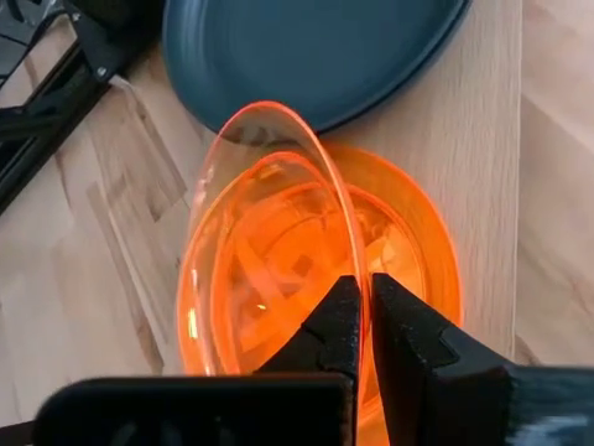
The distance between the camera and the point at (x=316, y=61) comes out to 23.0 centimeters.
The point at (x=348, y=43) is at a depth of 22.3 centimeters.
The segment joining the point at (x=316, y=61) and the point at (x=284, y=348) has a length of 19.9 centimeters.
Depth comparison of the point at (x=284, y=348) and the point at (x=180, y=258): the farther is the point at (x=180, y=258).
Depth comparison of the point at (x=160, y=305) and the point at (x=261, y=34): the farther is the point at (x=160, y=305).
The camera is separated from the point at (x=319, y=65) by 22.8 centimeters.
